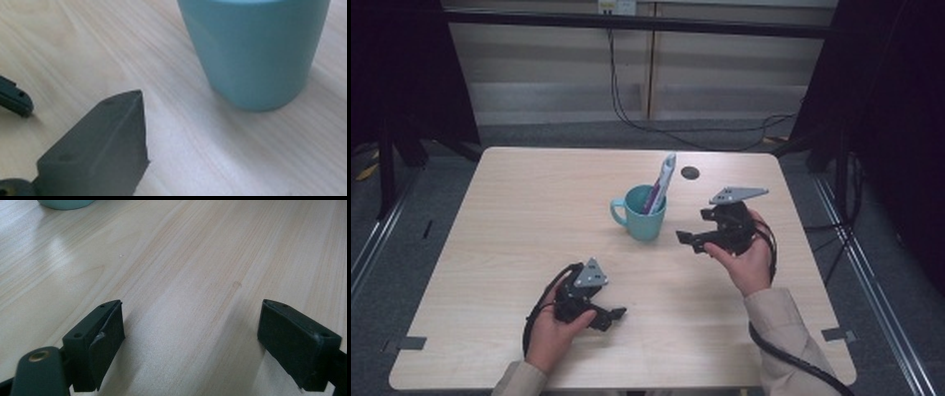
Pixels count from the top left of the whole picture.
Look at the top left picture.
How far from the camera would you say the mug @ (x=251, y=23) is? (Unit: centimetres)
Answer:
15.6 cm
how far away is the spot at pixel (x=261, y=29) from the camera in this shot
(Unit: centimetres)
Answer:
15.9 cm
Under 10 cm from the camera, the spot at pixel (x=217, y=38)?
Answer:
no
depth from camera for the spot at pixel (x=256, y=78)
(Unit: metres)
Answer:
0.194 m
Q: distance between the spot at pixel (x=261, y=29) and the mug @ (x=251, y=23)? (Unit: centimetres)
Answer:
0.6 cm
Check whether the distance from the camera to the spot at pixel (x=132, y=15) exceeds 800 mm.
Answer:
no
